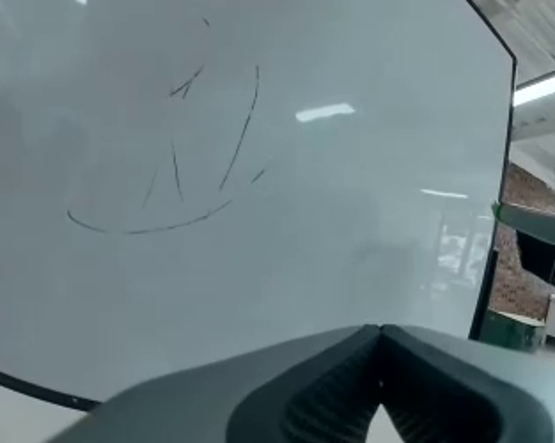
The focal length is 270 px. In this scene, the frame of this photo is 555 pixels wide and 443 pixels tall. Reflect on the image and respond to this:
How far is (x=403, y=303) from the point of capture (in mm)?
437

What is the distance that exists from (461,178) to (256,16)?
477mm

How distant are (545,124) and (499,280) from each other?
6.999 ft

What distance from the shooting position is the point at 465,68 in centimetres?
42.7

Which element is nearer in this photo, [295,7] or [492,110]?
[295,7]

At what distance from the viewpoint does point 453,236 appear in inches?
18.07

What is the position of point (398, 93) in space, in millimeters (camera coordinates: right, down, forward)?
(191, -219, 385)

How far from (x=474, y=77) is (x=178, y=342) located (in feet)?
2.433

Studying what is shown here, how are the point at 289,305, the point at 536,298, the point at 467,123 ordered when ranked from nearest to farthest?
the point at 289,305
the point at 467,123
the point at 536,298

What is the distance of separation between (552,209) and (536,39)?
10.168 ft

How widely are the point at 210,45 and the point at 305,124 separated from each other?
6.22 inches

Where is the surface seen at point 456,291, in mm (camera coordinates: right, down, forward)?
(366, 164, 478)

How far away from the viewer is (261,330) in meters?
0.369

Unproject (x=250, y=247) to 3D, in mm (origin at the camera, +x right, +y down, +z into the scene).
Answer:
(-33, 32, 352)

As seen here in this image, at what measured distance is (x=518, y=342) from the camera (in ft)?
6.428

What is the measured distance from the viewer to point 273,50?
0.323 m

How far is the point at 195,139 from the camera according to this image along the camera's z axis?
31.6 cm

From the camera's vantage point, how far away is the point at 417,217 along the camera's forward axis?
426mm

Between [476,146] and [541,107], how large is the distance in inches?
119.61

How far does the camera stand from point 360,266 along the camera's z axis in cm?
40.3

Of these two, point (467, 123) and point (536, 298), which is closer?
point (467, 123)

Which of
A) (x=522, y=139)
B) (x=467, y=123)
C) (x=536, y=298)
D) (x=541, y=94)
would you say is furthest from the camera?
(x=536, y=298)

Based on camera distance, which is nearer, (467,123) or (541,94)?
(467,123)
